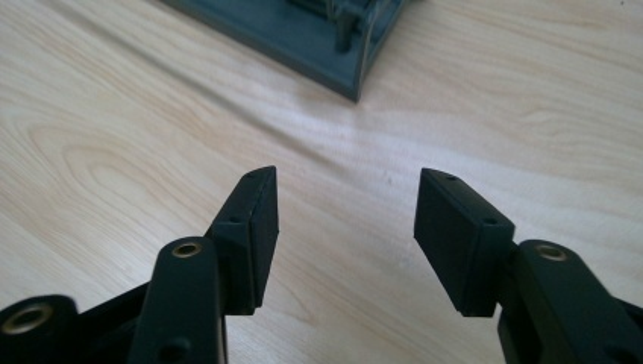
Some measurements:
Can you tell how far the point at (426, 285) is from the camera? 15.8 centimeters
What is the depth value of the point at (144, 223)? 17.6 centimeters
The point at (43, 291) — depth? 16.8 centimeters
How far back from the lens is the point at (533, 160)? 17.4 centimeters
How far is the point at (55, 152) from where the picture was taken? 19.3 centimeters
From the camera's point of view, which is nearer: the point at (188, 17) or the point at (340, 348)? the point at (340, 348)
